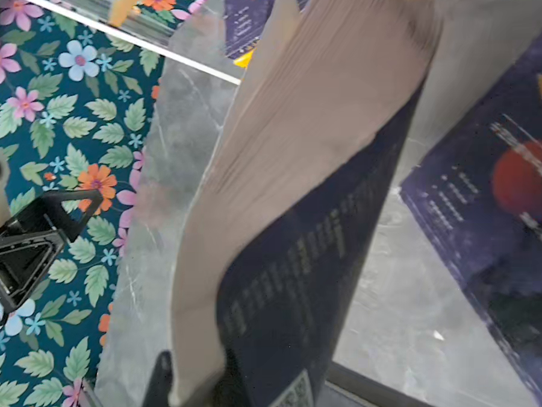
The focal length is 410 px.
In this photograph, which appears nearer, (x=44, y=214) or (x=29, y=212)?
(x=29, y=212)

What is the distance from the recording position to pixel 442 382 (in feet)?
0.934

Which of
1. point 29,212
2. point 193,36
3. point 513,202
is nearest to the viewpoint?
point 513,202

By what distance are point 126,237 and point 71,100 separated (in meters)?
0.313

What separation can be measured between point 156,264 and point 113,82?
0.454 m

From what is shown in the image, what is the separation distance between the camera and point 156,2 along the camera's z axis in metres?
0.826

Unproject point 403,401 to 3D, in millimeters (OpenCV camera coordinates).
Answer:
(79, 114, 302)

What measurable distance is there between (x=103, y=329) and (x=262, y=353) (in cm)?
87.2

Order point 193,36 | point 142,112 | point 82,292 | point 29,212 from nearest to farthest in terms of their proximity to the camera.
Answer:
point 29,212, point 193,36, point 82,292, point 142,112

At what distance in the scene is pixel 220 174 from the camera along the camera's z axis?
0.091 meters

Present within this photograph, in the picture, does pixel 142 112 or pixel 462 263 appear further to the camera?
pixel 142 112

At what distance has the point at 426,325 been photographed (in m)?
0.299

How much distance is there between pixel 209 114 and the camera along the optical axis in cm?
62.1

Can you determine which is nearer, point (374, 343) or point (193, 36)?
point (374, 343)

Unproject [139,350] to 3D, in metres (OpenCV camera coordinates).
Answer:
(-0.207, 0.210, 0.640)

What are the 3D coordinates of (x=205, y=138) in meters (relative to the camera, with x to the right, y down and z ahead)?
(-0.102, -0.095, 0.613)

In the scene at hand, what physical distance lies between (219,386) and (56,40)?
927 mm

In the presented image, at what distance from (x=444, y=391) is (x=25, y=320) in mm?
775

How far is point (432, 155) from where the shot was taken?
29.3 centimetres

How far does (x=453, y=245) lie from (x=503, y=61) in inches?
4.57

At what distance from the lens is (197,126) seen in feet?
2.128

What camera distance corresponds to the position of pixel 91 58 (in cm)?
84.4

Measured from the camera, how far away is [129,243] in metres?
0.789
